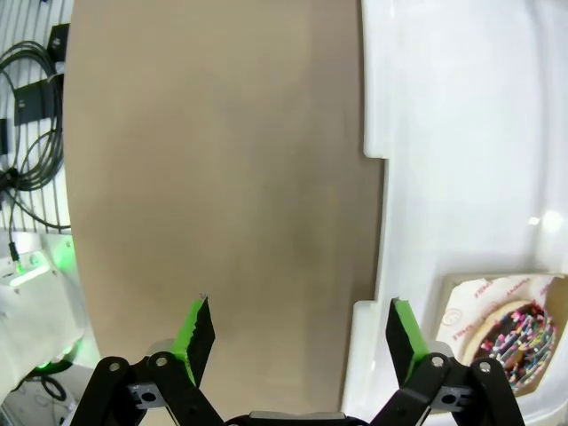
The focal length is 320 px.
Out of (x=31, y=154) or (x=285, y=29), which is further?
(x=31, y=154)

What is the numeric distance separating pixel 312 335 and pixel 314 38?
0.23m

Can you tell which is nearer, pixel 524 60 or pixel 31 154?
pixel 524 60

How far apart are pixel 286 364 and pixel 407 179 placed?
17.9 cm

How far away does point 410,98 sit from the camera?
197mm

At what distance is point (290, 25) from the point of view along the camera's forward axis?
19.7cm

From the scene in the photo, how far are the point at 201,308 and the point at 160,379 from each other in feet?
0.15

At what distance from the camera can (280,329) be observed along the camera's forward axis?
9.81 inches

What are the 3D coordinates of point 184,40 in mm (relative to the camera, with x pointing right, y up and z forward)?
(-74, 133, 203)

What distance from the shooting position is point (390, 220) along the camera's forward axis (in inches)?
8.30

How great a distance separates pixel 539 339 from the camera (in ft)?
0.65

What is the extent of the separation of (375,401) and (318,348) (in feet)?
0.26

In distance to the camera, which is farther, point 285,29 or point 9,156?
point 9,156

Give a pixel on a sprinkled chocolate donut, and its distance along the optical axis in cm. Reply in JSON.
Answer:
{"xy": [519, 342], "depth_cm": 20.0}

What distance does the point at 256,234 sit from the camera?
0.762 feet

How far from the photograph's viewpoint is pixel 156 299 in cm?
25.0

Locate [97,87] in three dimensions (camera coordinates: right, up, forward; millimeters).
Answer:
(-152, 108, 213)

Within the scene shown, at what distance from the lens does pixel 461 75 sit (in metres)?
0.19
